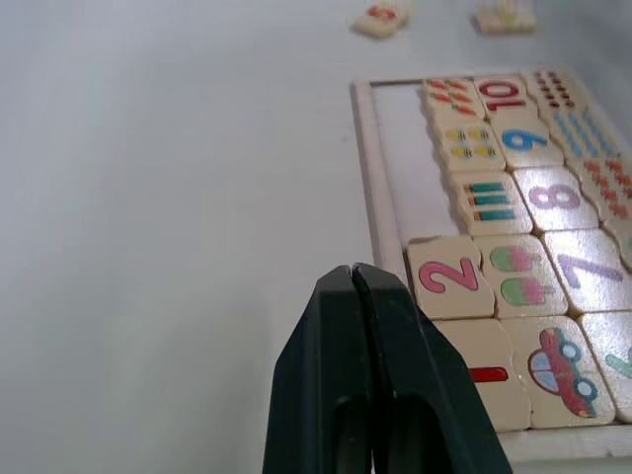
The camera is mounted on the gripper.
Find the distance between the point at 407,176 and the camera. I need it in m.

About 0.188 meters.

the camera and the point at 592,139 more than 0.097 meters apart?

Yes.

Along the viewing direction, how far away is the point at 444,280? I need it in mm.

About 153 millimeters.

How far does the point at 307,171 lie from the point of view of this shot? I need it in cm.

About 19.5 centimeters.

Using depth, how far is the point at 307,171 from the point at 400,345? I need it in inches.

About 5.5 inches.

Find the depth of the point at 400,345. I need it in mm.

About 66 millimeters.

